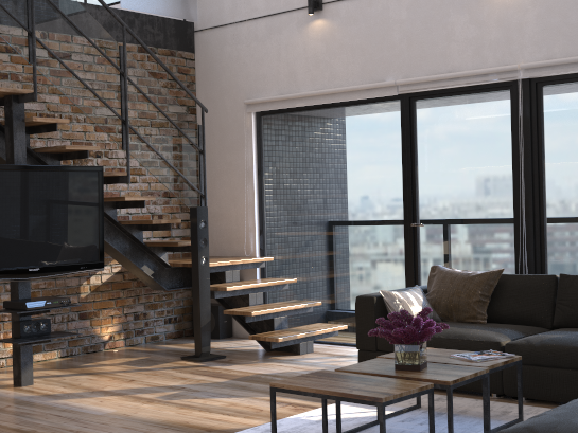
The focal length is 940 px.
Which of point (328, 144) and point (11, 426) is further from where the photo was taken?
point (328, 144)

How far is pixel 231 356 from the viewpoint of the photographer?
24.6 ft

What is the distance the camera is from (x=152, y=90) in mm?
7150

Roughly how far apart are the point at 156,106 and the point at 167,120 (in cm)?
16

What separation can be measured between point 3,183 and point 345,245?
2949 mm

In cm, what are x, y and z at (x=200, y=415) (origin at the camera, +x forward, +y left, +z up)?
(537, 50, -114)

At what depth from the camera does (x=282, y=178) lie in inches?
327

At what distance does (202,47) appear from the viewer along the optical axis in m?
8.80

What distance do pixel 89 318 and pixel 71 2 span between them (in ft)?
8.81

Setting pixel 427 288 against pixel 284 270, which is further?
pixel 284 270

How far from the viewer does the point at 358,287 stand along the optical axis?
7800 millimetres

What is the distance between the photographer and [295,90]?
8091 mm

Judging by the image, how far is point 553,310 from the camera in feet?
20.1

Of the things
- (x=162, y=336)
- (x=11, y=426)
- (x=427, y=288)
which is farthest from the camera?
(x=162, y=336)

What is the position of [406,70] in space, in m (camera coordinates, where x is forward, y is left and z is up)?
(7.37, -0.92, 1.14)

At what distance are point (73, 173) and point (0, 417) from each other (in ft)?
6.13

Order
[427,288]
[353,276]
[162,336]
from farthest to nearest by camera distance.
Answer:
[162,336] → [353,276] → [427,288]

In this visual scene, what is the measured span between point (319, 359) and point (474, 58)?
255 cm

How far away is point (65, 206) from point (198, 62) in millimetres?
2774

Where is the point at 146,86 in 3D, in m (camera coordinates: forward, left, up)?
(7.11, 1.08, 0.99)

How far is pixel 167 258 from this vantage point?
7.82 m

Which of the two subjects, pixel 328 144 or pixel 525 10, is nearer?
pixel 525 10

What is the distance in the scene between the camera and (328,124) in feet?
26.1
